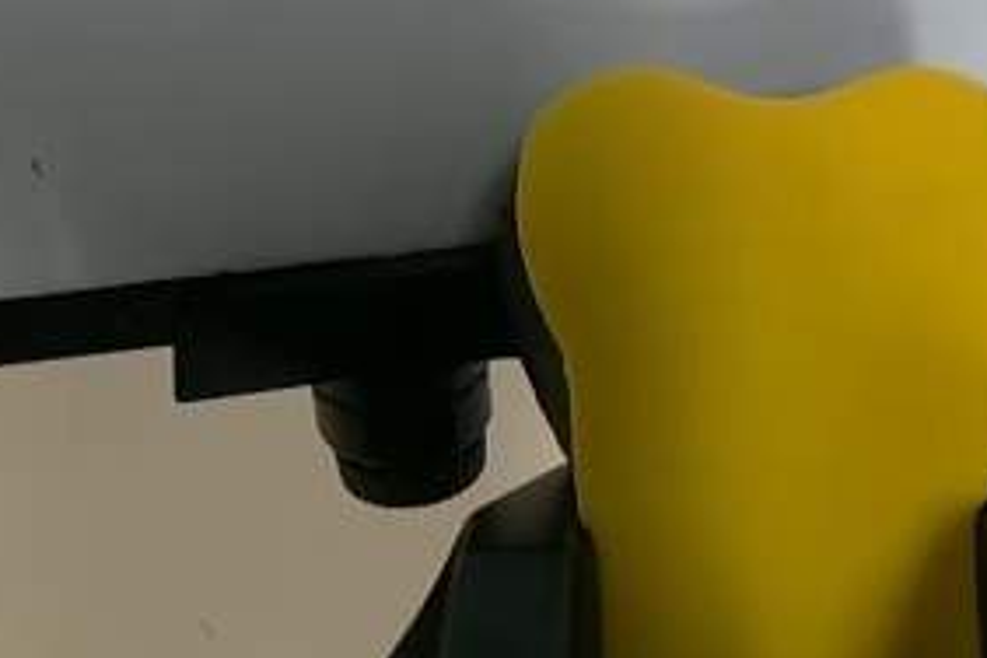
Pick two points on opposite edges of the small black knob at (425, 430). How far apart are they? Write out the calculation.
Real size ≈ 1.2 cm
Endpoints: (326, 445), (489, 422)
Size in the image = √((489 − 326)² + (445 − 422)²) = 165 px
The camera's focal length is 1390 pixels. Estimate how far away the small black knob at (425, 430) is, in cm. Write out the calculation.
Depth = focal length × real size / size in the image = 1390 × 1.2 / 165 = 10.1 cm
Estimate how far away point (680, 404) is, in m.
0.08
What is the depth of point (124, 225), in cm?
8.9
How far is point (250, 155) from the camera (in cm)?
9.0
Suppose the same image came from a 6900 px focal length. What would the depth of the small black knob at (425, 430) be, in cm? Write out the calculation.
Depth = focal length × real size / size in the image = 6900 × 1.2 / 165 = 50.2 cm
